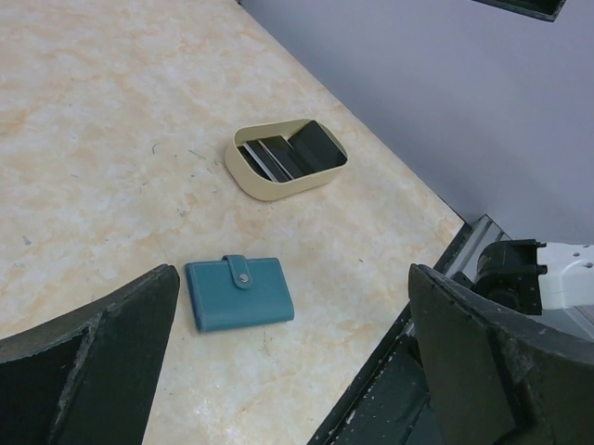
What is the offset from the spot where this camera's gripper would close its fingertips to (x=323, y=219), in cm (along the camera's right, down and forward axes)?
(3.9, -2.4, 41.9)

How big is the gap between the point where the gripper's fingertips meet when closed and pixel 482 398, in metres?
0.076

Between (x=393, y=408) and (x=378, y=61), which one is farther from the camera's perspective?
(x=378, y=61)

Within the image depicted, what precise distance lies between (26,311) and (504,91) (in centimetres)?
74.0

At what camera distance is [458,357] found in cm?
10.4

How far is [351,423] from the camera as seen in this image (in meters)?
0.406

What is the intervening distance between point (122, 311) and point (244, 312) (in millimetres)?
308

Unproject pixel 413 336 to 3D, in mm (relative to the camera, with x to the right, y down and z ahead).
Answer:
(148, 146, 513)

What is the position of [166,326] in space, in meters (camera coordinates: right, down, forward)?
(-0.045, 0.036, 0.137)

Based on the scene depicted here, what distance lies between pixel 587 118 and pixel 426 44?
0.289 meters

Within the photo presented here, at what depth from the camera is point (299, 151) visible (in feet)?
1.985

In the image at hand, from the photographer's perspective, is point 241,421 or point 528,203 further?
point 528,203

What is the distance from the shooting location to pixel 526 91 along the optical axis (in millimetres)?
663

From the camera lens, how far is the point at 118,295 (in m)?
0.111

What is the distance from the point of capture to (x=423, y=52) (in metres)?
0.730

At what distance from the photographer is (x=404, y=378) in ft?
1.538

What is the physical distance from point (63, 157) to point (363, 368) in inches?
16.00

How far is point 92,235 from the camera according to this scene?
1.291 feet

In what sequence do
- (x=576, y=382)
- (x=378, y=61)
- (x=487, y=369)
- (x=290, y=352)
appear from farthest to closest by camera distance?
1. (x=378, y=61)
2. (x=290, y=352)
3. (x=487, y=369)
4. (x=576, y=382)

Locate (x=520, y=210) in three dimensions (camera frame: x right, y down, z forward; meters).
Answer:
(0.416, -0.022, 0.750)

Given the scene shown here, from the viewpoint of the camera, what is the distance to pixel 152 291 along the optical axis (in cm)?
12.2

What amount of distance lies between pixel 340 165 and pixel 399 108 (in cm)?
29.1

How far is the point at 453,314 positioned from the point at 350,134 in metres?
0.654

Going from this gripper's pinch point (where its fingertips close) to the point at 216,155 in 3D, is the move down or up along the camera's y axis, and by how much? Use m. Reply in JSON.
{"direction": "up", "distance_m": 0.110}

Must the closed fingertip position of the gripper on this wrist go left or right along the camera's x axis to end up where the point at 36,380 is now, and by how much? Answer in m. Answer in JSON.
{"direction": "left", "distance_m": 0.043}

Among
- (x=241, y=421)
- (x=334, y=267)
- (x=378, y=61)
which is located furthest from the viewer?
(x=378, y=61)

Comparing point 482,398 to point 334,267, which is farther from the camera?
point 334,267
